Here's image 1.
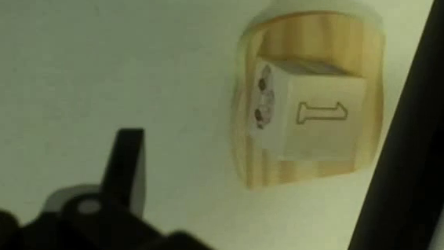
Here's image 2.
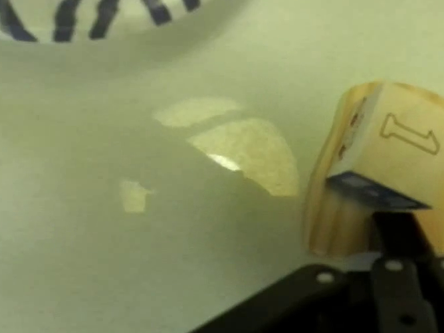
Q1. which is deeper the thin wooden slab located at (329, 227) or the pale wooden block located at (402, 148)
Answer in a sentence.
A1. Between the thin wooden slab located at (329, 227) and the pale wooden block located at (402, 148), the greater distance from the camera belongs to the thin wooden slab.

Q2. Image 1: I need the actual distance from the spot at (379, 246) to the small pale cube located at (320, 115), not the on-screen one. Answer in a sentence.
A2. The spot at (379, 246) and the small pale cube located at (320, 115) sit about 13.4 cm from each other.

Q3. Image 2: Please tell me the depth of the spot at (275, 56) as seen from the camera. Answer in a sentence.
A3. From where the picture was taken, the spot at (275, 56) is about 18.2 cm away.

